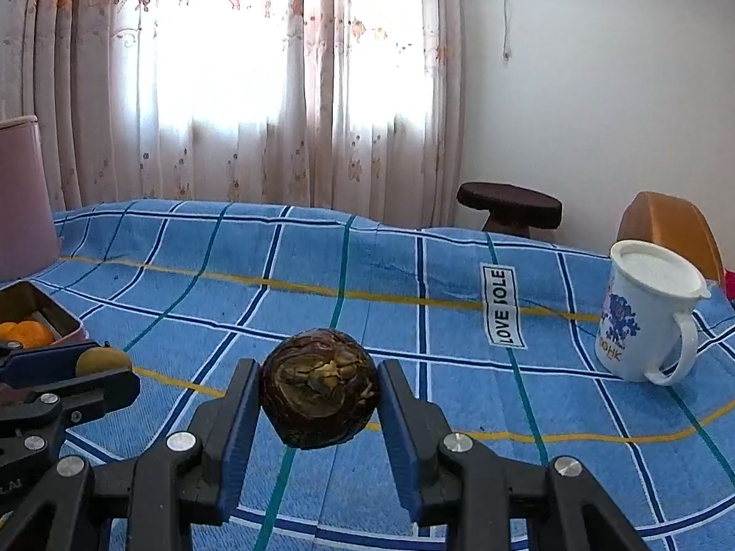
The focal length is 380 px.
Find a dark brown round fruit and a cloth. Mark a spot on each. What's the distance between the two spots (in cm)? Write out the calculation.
Dark brown round fruit: at (319, 388), depth ~ 10.6 cm
Cloth: at (196, 288), depth ~ 37.9 cm
Gap in the image plane ~ 12.5 cm
Depth gap = 37.9 - 10.6 = 27.3 cm
Distance = sqrt(gap in the image plane**2 + depth gap**2) = sqrt(12.5**2 + 27.3**2) = 30.0 cm
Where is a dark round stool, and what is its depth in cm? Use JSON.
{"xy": [519, 210], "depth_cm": 171.5}
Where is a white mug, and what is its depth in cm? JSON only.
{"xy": [632, 319], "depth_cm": 21.8}
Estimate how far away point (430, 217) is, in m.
2.255
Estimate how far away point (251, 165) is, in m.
1.356
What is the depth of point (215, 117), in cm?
121.5
